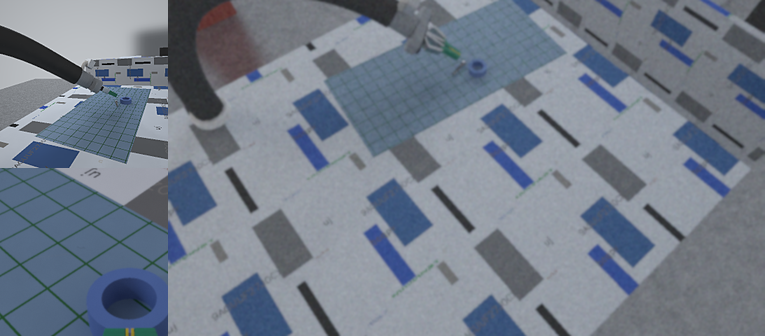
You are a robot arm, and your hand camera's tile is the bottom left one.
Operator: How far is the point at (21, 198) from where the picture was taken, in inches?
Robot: 13.5 inches
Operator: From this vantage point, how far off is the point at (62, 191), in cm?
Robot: 34.8 centimeters
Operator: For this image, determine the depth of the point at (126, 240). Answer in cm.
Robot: 28.5 centimeters
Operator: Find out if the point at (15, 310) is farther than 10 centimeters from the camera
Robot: Yes
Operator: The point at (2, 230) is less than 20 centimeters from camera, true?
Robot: No
